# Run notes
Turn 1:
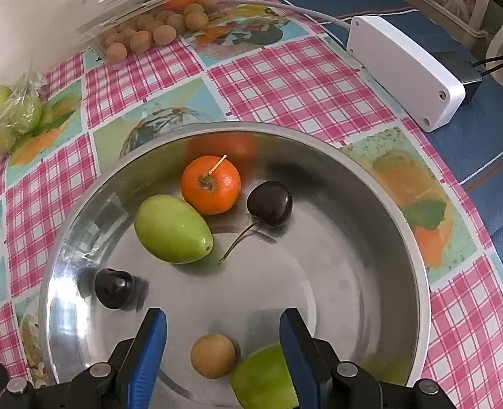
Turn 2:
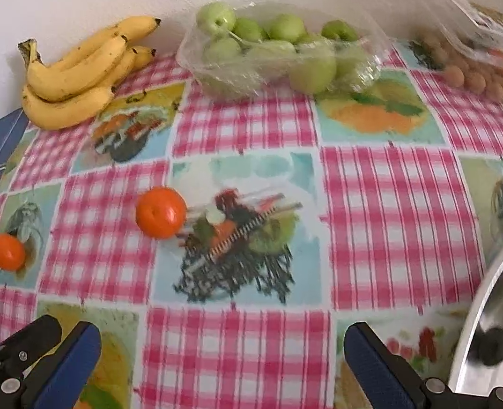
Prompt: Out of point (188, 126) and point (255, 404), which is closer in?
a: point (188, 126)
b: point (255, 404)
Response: b

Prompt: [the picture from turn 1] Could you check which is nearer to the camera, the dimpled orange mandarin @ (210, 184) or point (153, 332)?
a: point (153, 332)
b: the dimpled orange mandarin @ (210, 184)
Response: a

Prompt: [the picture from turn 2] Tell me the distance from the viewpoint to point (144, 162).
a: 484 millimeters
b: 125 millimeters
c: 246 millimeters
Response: c

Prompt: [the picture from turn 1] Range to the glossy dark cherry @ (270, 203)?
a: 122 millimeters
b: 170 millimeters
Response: b

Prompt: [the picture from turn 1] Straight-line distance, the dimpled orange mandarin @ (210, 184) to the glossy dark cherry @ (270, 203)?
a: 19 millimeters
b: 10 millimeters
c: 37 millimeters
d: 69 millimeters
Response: c

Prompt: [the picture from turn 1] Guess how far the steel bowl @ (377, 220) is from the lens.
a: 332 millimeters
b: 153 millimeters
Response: b

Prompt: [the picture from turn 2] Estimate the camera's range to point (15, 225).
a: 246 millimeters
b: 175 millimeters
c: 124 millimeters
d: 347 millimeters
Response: a

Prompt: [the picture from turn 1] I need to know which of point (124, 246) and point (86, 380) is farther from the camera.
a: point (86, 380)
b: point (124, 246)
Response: b

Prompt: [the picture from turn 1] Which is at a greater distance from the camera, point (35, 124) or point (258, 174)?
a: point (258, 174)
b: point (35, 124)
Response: b

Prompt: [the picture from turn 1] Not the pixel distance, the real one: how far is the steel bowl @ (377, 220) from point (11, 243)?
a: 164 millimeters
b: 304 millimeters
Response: b

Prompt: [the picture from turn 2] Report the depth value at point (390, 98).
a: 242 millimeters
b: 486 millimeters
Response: a

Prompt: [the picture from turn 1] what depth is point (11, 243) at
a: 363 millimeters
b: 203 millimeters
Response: b

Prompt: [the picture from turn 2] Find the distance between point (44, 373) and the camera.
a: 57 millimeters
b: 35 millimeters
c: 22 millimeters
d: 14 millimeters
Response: a

